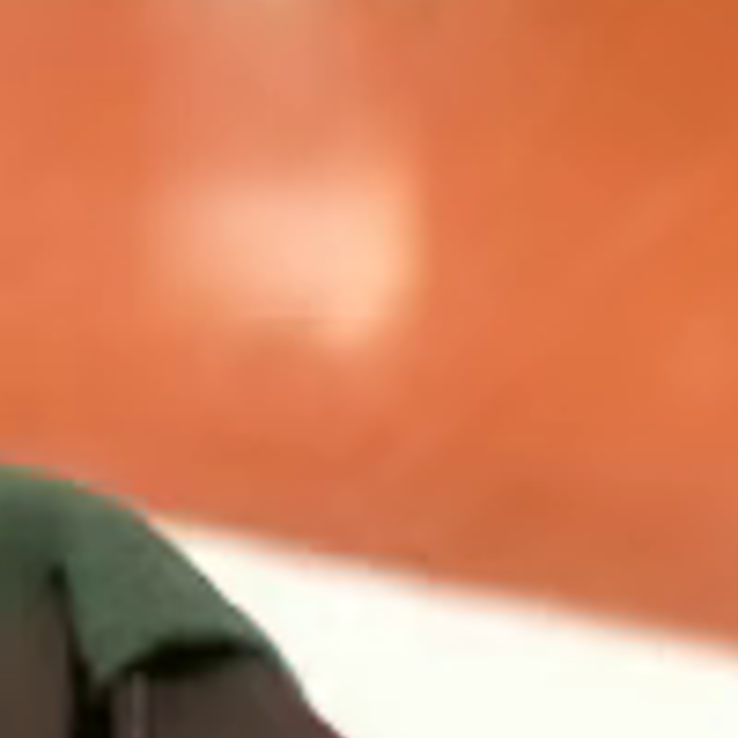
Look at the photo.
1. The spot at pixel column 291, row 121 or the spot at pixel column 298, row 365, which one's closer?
The spot at pixel column 298, row 365 is nearer.
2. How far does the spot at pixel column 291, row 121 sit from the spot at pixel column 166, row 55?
Somewhere around 12.4 cm.
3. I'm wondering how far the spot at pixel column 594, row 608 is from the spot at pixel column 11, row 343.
They're about 37.3 cm apart.
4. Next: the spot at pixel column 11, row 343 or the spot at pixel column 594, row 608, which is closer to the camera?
Going with the spot at pixel column 594, row 608.
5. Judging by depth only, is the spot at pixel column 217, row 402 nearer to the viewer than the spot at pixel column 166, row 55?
Yep.
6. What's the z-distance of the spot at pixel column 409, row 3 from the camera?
It's about 121.1 cm away.
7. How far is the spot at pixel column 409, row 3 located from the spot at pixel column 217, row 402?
Around 39.2 cm, point to point.
